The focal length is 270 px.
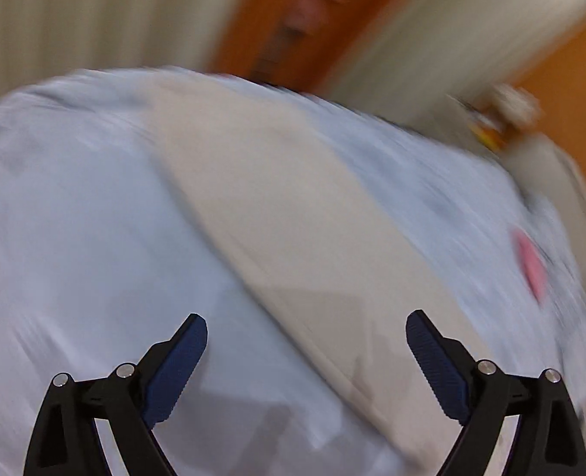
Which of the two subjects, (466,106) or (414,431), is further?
(466,106)

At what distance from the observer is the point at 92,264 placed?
114 mm

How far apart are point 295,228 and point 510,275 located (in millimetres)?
547

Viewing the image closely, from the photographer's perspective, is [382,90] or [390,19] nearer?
[390,19]

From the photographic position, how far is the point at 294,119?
0.810ft

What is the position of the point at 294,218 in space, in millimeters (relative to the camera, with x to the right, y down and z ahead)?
(1, -14, 193)

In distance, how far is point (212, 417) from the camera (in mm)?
111

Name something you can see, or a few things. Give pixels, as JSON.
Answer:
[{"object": "cover", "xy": [68, 239]}]

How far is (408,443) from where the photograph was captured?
15.1cm

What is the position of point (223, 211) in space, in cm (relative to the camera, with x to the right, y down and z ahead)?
(-4.5, -1.7, 16.8)

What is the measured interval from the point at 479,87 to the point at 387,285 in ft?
6.202

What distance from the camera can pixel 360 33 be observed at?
2.417 ft

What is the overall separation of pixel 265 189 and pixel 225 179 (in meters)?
0.030

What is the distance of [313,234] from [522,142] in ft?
6.325

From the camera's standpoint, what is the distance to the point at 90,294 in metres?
0.108

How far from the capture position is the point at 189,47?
0.616 m

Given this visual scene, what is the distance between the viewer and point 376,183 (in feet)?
0.890

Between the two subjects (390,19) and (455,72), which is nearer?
(390,19)
